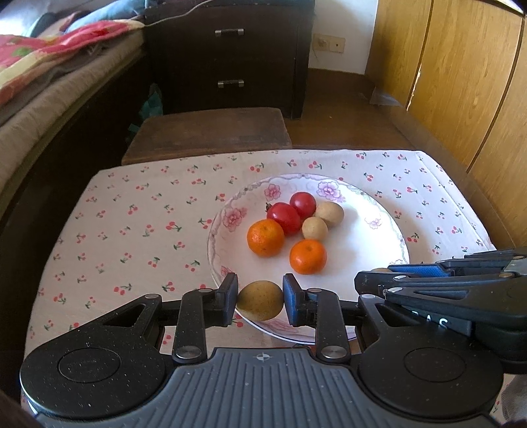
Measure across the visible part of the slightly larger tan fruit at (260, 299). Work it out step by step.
Physical size: about 2.5 cm
Endpoints: (260, 280), (260, 321)
Apparent size = 321 - 280 = 41 px
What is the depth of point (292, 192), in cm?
27.6
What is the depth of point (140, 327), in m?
0.069
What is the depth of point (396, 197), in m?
0.300
